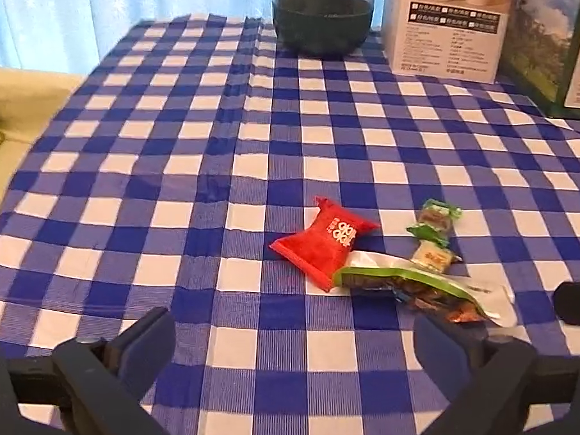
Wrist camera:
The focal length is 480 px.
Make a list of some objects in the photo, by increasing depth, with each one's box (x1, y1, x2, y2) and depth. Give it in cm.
1. red snack packet: [270, 197, 378, 291], 30.1 cm
2. small yellow wrapped candy: [411, 240, 458, 274], 30.9 cm
3. green snack packet: [407, 199, 462, 248], 33.5 cm

